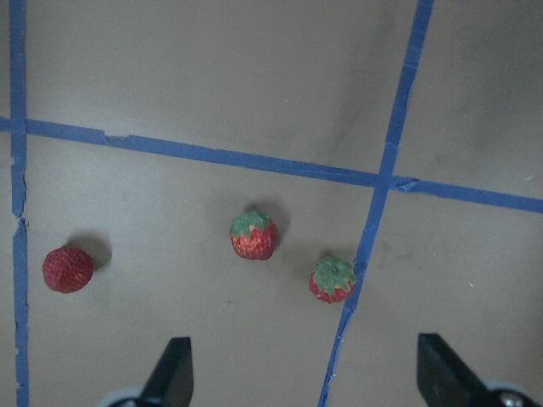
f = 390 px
- How far off is the surface at (153, 35) from the surface at (381, 263) (millimetres)?
- approximately 217 mm
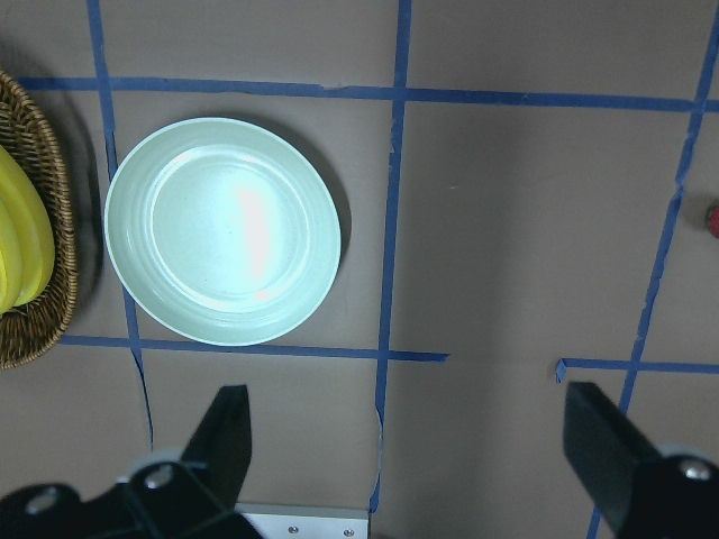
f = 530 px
- How far off is the surface at (409, 233) from the surface at (584, 403) (millimetres)?
- approximately 329 mm
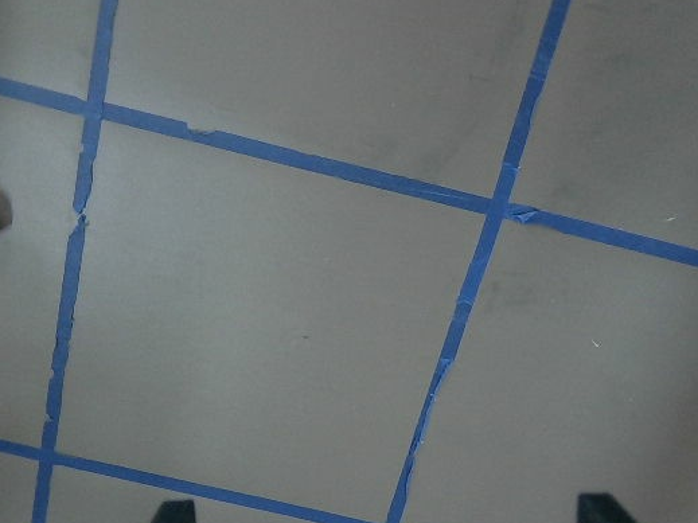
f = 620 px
- How far off is the surface at (560, 171) from the surface at (117, 313) (millimetres)?
- approximately 283 mm
